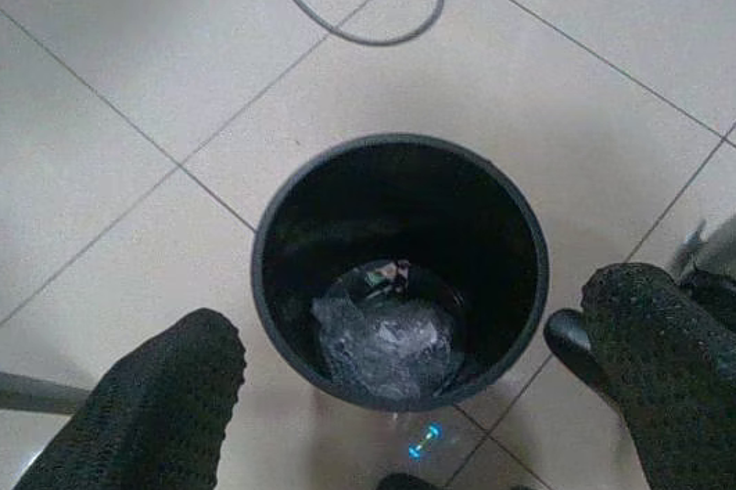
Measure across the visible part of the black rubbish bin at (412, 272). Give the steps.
Physical size ≈ 24.3 cm
Endpoints: (252, 272), (548, 272)
Size in pixels = 548 - 252 = 296 px
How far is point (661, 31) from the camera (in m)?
0.844
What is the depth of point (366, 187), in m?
0.559
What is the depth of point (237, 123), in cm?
79.8
